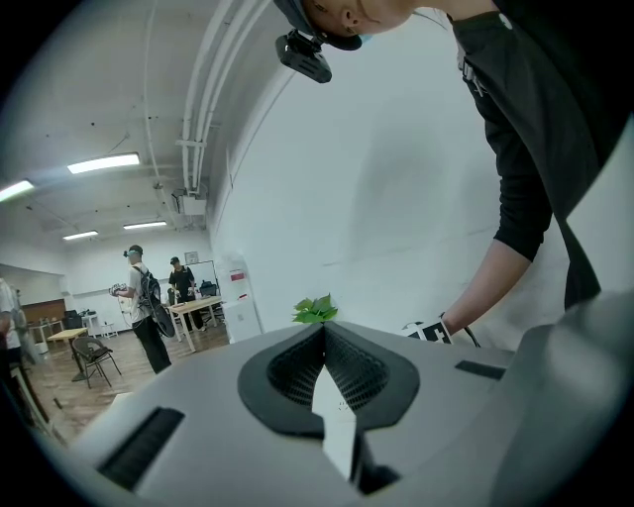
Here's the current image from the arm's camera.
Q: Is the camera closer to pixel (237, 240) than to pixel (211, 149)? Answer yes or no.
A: Yes
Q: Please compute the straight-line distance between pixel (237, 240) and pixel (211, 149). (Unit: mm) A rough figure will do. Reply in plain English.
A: The distance from pixel (237, 240) to pixel (211, 149) is 1998 millimeters.
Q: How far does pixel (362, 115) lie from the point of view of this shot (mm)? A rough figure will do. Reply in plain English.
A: Pixel (362, 115) lies at roughly 376 millimeters from the camera.
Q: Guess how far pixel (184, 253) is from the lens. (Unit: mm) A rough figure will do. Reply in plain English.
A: The picture puts pixel (184, 253) at a depth of 3765 millimeters.
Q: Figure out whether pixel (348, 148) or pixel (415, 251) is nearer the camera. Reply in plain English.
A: Between pixel (415, 251) and pixel (348, 148), the lens is nearest to pixel (415, 251).
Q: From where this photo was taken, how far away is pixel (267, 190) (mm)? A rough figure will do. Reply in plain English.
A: The camera depth at pixel (267, 190) is 876 millimeters.
